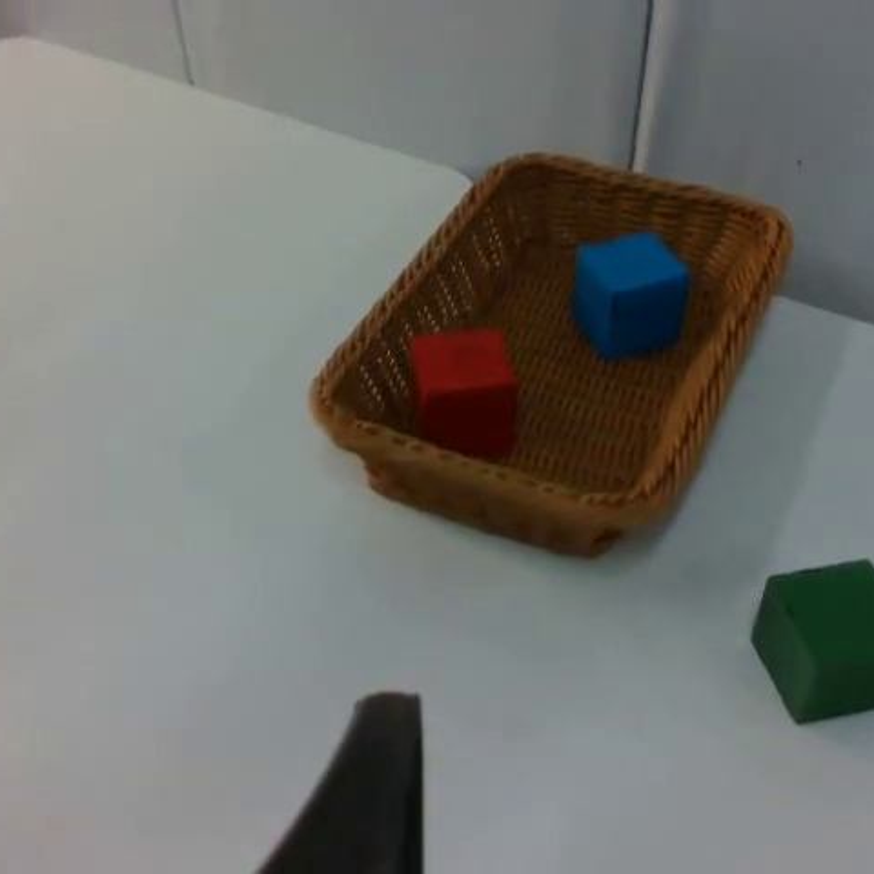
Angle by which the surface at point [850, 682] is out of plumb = 1°
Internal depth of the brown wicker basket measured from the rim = 56 millimeters
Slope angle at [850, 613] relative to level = 1°
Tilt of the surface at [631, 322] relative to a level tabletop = 89°
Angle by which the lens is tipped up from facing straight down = 46°
